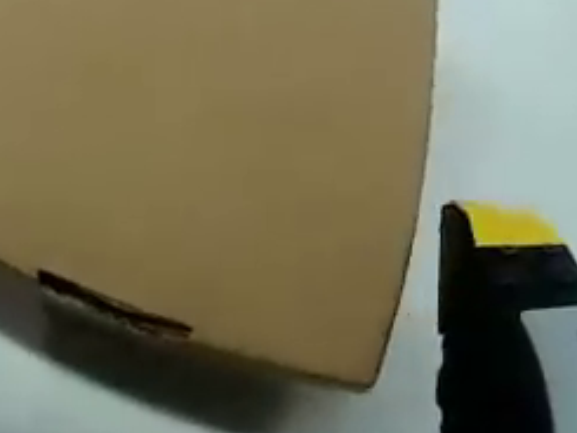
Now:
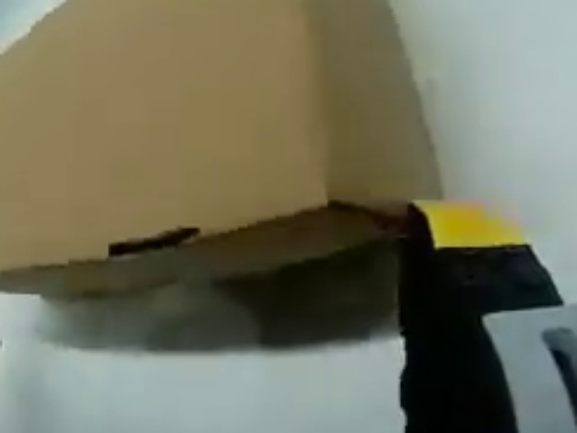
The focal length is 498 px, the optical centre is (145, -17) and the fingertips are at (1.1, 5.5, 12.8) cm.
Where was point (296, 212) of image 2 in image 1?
[315, 372]
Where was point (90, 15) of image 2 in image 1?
out of view
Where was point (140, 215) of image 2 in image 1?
[103, 264]
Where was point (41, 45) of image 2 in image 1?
out of view
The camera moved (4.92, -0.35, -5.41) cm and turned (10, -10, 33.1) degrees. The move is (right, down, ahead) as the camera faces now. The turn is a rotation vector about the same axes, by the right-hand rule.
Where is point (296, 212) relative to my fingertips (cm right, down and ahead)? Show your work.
Same point in image 1: (315, 372)
Lens distortion: too large to triangulate
Depth ~ 10.1 cm
Right of the camera ~ 3.4 cm
Down from the camera ~ 5.2 cm
Offset = (right, down, depth) - fingertips = (3.4, 5.2, 10.1) - (1.1, 5.5, 12.8) = (2.3, -0.3, -2.7) cm
If I closed now, would that point be between the fingertips? maybe
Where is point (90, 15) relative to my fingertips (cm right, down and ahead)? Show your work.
Same point in image 1: out of view, so can't triangulate
Depth ~ 24.7 cm
Right of the camera = (x - centre x) * depth / focal length = (90 - 145) * 24.7 / 498 = -2.7 cm
Down from the camera = (y - centre y) * depth / focal length = (15 - (-17)) * 24.7 / 498 = 1.6 cm
Offset = (right, down, depth) - fingertips = (-2.7, 1.6, 24.7) - (1.1, 5.5, 12.8) = (-3.8, -3.9, 11.9) cm
If I closed now, would that point be between the fingertips? no
